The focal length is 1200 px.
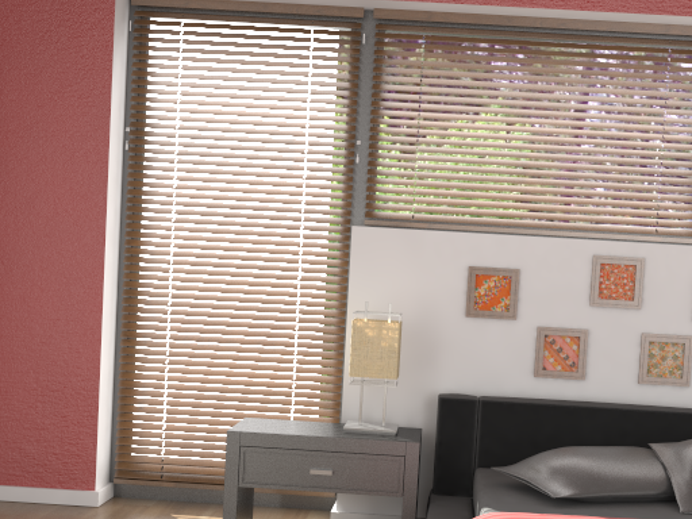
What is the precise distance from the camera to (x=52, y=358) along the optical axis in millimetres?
4939

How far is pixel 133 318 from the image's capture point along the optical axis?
5.10m

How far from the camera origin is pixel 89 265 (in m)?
4.93

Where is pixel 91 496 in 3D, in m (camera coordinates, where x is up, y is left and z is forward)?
(-0.97, 1.04, 4.90)

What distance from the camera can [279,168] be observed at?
5.04 metres

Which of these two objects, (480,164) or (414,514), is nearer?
(414,514)

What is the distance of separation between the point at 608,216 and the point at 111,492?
7.86 feet

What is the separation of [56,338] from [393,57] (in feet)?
5.94

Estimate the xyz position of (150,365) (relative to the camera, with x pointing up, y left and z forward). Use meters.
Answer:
(-0.45, 0.82, 5.10)

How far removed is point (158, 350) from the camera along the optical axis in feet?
16.7

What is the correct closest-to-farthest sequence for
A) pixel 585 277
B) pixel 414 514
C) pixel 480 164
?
pixel 414 514
pixel 585 277
pixel 480 164

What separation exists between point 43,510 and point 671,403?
2.53 m

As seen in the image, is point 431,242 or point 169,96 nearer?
point 431,242

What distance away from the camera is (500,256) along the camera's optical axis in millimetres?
4695

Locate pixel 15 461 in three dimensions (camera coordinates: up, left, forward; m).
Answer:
(-0.83, 1.35, 4.95)

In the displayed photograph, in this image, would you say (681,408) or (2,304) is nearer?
(681,408)

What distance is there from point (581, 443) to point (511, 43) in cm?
167

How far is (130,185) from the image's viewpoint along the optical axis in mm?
5089

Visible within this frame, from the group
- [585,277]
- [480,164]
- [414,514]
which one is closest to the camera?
[414,514]

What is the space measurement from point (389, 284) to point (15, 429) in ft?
5.42

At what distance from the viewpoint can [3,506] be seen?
4837mm

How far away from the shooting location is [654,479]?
3.93 m

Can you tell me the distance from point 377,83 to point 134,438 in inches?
71.5
